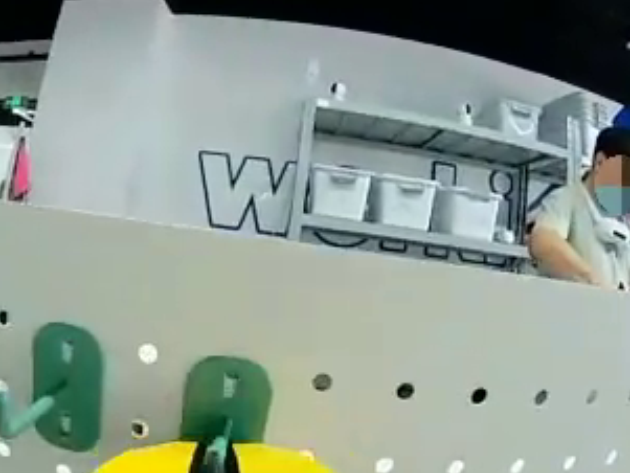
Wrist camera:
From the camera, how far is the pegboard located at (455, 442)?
12.6 cm

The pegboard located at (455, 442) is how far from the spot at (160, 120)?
270.7 cm

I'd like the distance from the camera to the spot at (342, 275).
12.3 cm

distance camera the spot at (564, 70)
287.9 cm

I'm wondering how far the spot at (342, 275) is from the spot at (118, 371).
7.1 cm

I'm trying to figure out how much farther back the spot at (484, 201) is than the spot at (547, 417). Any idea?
205.8 cm

